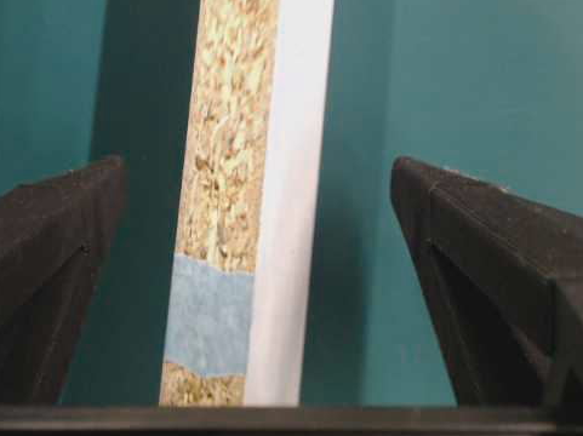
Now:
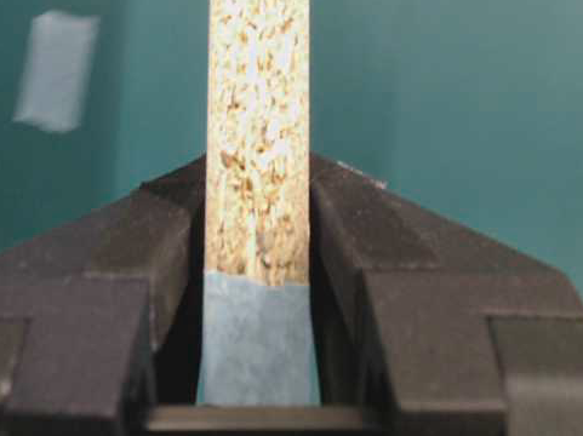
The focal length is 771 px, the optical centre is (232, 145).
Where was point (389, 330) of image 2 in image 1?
on the gripper
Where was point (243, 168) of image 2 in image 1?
moved
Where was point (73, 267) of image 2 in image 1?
on the gripper
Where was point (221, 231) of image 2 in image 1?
moved
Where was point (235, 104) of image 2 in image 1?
moved
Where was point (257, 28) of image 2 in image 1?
moved
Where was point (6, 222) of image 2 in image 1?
hidden
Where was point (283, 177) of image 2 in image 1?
moved
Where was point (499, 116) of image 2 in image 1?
out of view
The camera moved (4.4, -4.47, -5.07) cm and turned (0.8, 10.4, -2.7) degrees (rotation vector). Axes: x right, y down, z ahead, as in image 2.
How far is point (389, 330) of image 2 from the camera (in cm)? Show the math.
Match in image 1: it moves with the camera, so can't triangulate
Depth: about 7.2 cm
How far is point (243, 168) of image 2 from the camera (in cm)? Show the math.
Match in image 1: it moved, so can't triangulate
Depth: about 12.0 cm
